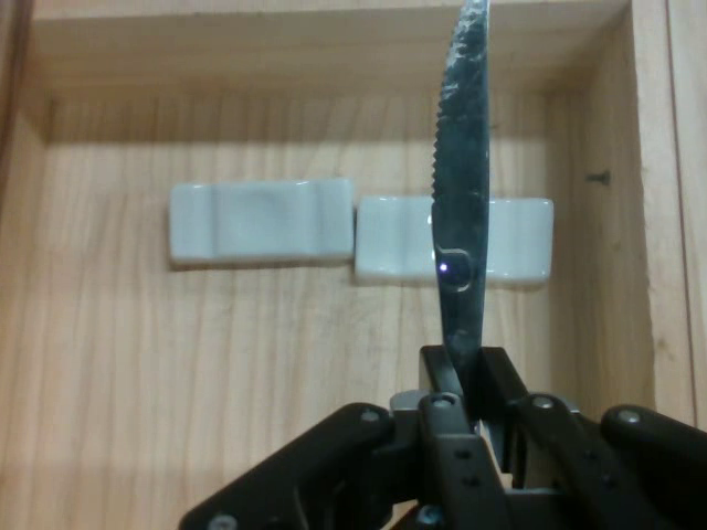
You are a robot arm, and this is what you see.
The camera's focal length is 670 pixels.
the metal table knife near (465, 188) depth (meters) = 0.172
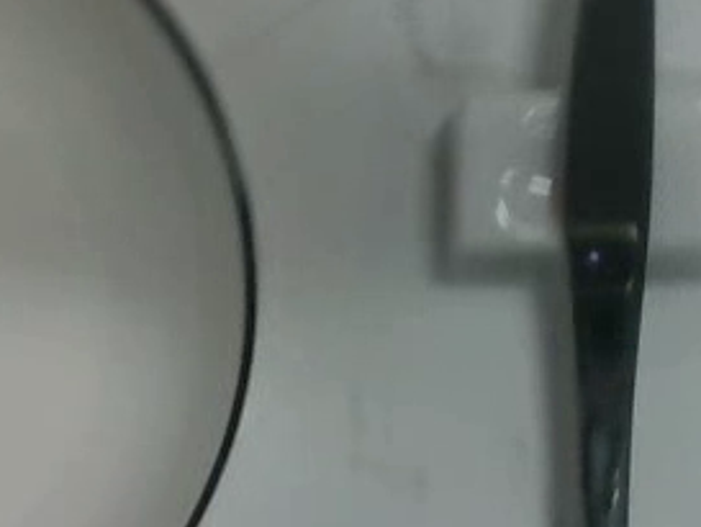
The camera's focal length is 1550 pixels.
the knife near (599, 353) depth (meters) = 0.299
